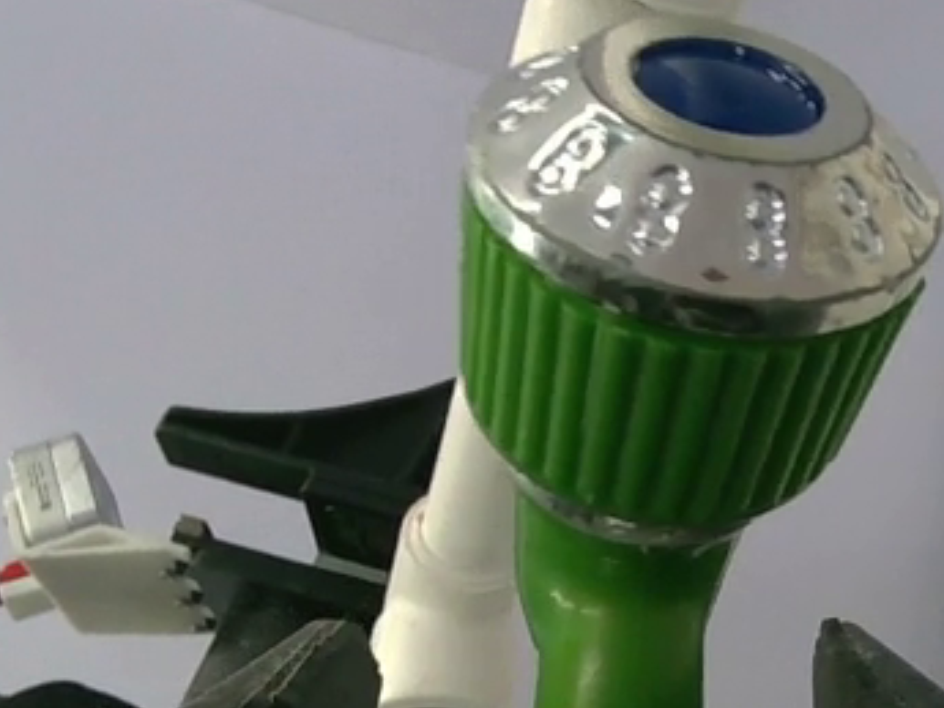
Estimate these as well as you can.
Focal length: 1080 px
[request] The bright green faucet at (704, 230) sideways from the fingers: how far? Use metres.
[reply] 0.011 m right to line up with the bright green faucet at (704, 230).
